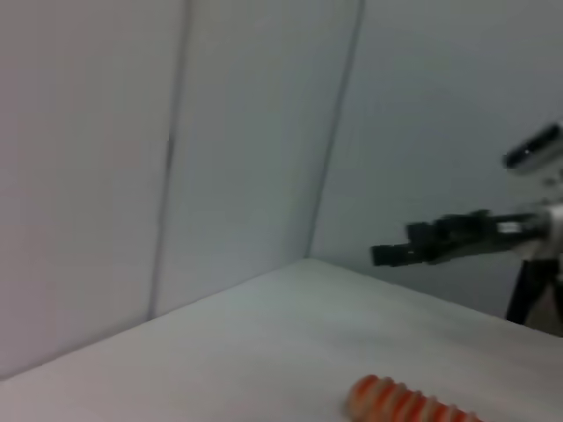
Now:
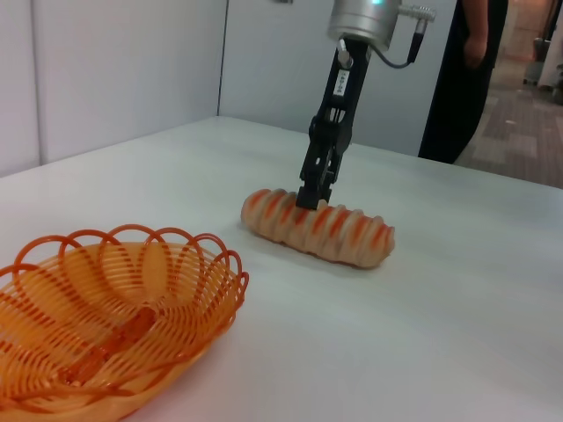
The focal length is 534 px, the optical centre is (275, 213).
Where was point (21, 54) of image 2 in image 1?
[148, 221]
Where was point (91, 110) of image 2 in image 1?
[198, 264]
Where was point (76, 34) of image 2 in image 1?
[194, 199]
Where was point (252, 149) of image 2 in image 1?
[342, 303]
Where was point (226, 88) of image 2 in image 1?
[314, 231]
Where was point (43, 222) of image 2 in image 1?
[155, 395]
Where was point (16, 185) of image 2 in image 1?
[127, 344]
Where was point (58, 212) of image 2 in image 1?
[167, 381]
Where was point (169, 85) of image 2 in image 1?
[265, 234]
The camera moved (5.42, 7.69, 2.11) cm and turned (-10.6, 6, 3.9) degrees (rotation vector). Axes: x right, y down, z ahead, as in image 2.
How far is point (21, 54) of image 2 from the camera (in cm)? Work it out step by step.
In image 1: (148, 221)
Lens distortion: small
Without the rotation = (148, 221) rotated by (10.6, -6, -3.9) degrees = (82, 131)
Shift in y = 131 - 54 = 77 px
Pixels from centre = 131 - 213 = -82 px
Depth = (focal length · move down - pixels from centre · move ahead) / shift = (534 · 7.69 - (-82) · 2.11) / 77 = (4106.46 - (-173.02)) / 77 = 4279.48 / 77 = 55.6 cm
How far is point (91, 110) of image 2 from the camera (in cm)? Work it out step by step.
In image 1: (198, 264)
Lens distortion: small
Without the rotation = (198, 264) rotated by (10.6, -6, -3.9) degrees = (140, 172)
Shift in y = 172 - 110 = 62 px
Pixels from centre = 172 - 213 = -41 px
Depth = (focal length · move down - pixels from centre · move ahead) / shift = (534 · 7.69 - (-41) · 2.11) / 62 = (4106.46 - (-86.51)) / 62 = 4192.97 / 62 = 67.6 cm
